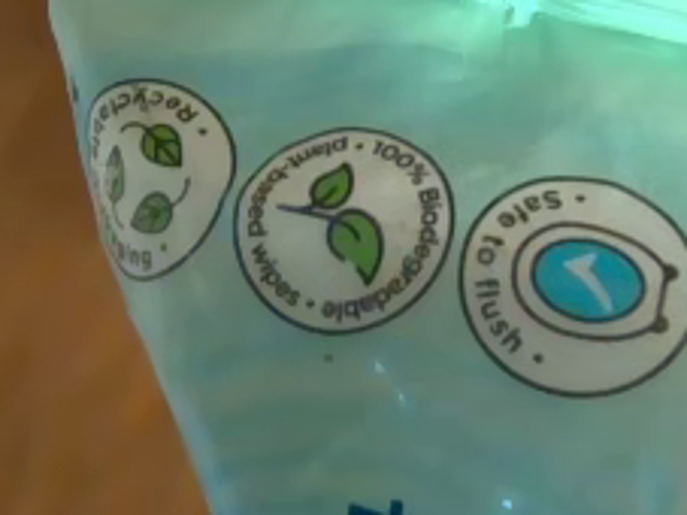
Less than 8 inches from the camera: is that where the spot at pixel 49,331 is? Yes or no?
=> No
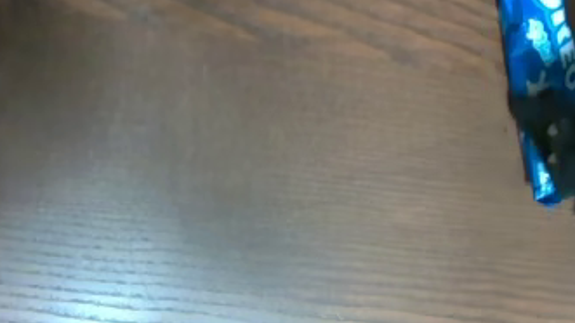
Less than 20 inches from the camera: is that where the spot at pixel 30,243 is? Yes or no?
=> Yes
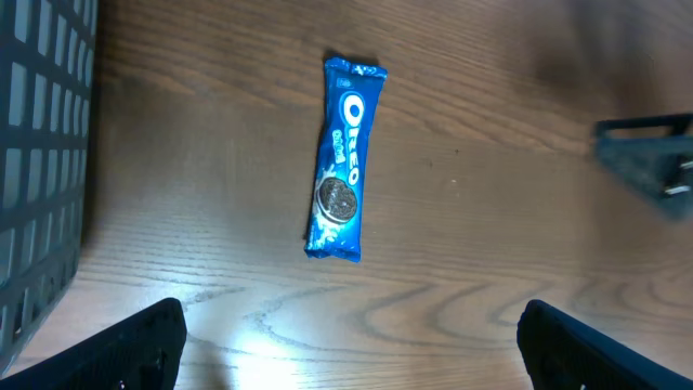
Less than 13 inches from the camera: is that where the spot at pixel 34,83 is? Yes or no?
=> Yes
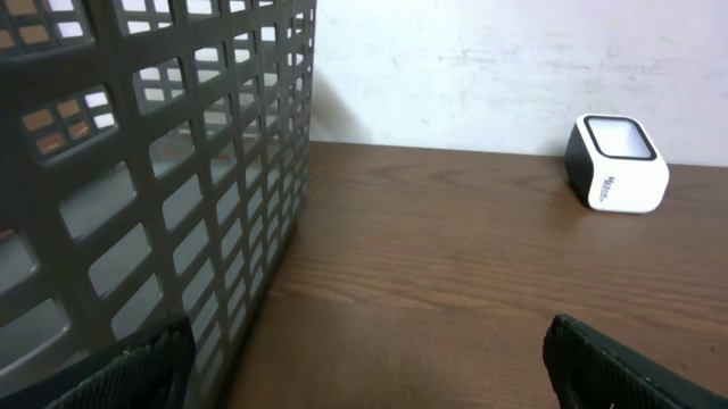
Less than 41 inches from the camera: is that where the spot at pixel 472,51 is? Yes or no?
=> Yes
